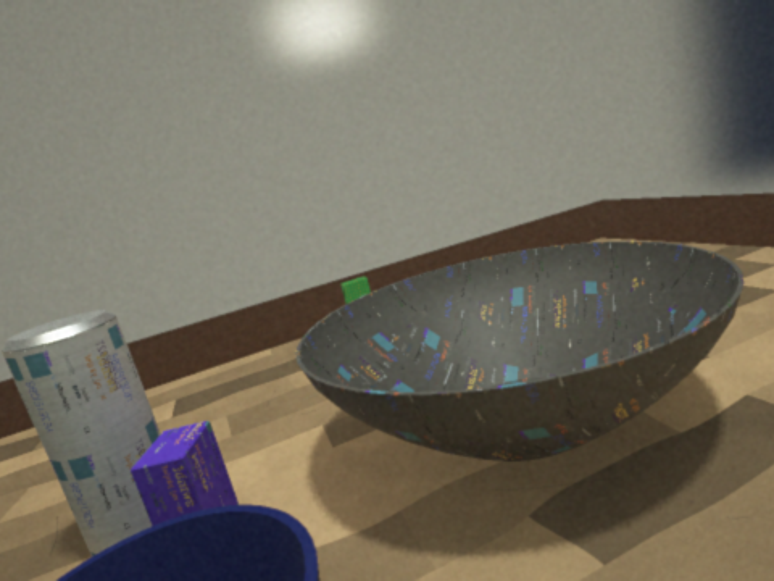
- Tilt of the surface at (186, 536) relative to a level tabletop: 80°
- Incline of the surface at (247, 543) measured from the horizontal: 80°
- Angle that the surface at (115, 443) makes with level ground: 90°
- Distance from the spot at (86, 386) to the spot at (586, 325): 0.32 metres
